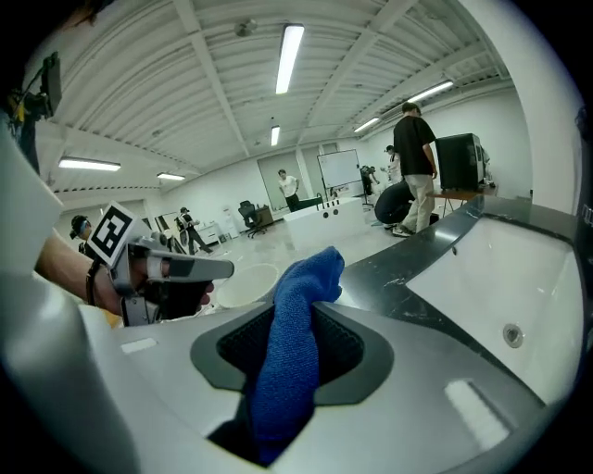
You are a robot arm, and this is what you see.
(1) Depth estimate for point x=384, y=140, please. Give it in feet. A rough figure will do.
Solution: 13ft.
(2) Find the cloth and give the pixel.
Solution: x=290, y=343
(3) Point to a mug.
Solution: I can't find the mug in this picture.
